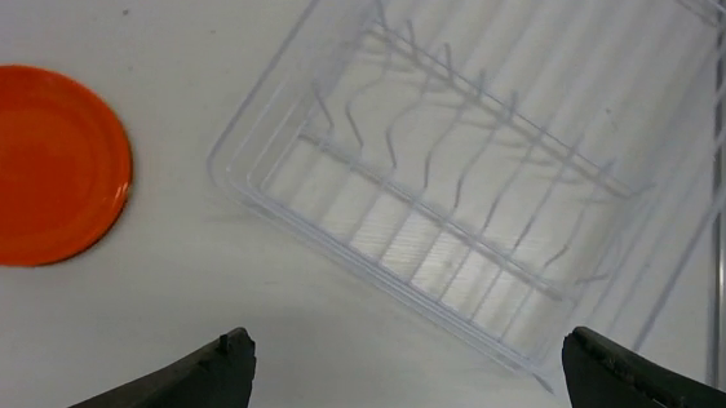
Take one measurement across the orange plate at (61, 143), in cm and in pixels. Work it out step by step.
True span ≈ 14.3 cm
Edges: (62, 76), (62, 260)
Apparent span = 260 - 76 = 184 px
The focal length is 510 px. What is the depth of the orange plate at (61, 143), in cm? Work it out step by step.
Distance from the camera = focal length * true span / apparent span = 510 * 14.3 / 184 = 39.6 cm
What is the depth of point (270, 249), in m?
0.42
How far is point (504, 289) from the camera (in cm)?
44.6
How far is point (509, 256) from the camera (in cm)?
44.8
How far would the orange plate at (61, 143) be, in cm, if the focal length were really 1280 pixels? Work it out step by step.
Distance from the camera = focal length * true span / apparent span = 1280 * 14.3 / 184 = 99.5 cm
